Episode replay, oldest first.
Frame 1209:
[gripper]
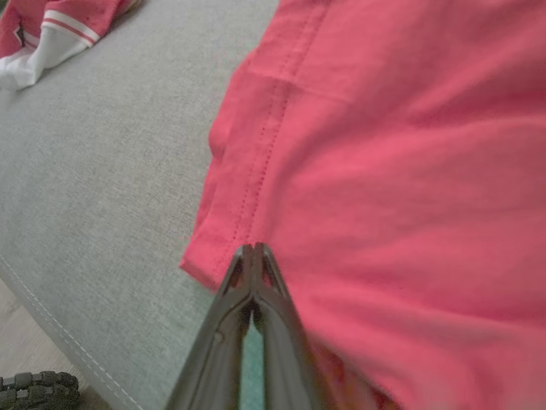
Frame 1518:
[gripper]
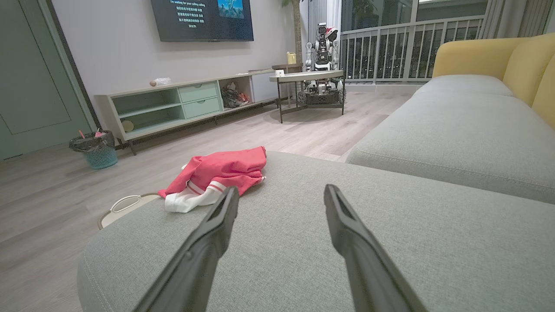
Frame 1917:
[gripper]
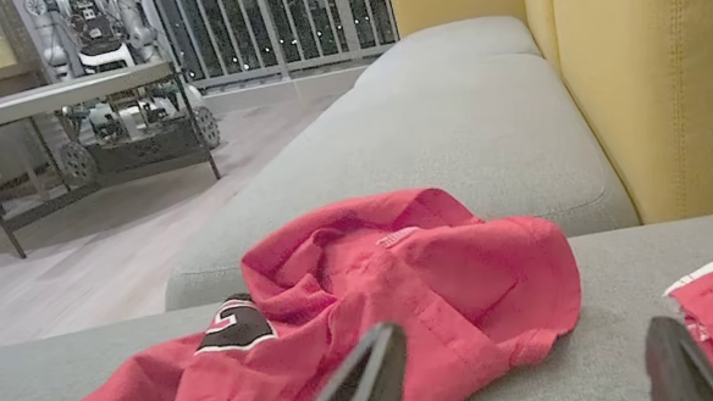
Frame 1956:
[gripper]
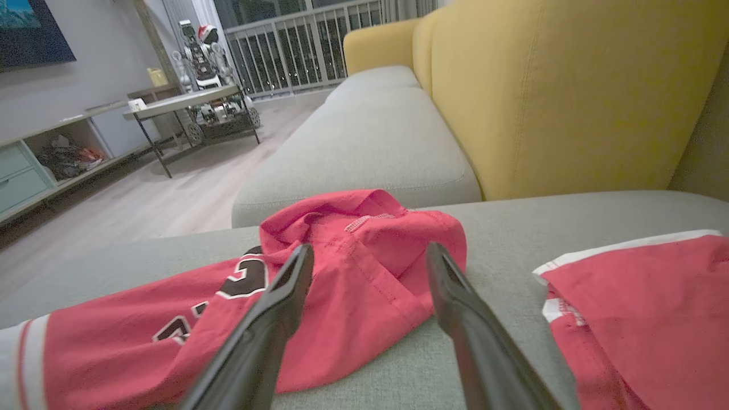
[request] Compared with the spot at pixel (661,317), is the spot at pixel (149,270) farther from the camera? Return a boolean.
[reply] true
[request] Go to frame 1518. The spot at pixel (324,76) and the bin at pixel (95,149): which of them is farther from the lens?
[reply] the spot at pixel (324,76)
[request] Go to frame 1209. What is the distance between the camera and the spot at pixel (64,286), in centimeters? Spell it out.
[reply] fifteen centimetres
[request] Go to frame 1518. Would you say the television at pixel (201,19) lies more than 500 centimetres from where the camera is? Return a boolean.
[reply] false
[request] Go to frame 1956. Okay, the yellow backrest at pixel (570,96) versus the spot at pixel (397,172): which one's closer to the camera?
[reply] the yellow backrest at pixel (570,96)
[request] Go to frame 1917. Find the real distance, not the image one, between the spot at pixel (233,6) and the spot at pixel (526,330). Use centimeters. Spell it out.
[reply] three hundred sixty-one centimetres
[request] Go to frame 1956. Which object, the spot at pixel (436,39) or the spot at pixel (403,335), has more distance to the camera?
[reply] the spot at pixel (436,39)
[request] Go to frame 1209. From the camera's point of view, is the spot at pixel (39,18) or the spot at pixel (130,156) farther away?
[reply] the spot at pixel (39,18)
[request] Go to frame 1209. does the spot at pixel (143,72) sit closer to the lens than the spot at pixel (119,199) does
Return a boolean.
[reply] false
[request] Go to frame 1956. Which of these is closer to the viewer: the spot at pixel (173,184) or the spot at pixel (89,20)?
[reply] the spot at pixel (173,184)
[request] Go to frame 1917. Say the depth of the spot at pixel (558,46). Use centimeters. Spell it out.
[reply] one hundred thirty centimetres
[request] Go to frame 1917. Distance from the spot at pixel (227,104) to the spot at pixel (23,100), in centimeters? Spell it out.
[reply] one hundred sixty-seven centimetres
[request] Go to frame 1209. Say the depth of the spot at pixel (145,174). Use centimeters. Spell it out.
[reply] sixteen centimetres
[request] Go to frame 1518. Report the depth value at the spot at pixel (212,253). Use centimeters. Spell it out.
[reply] seven centimetres
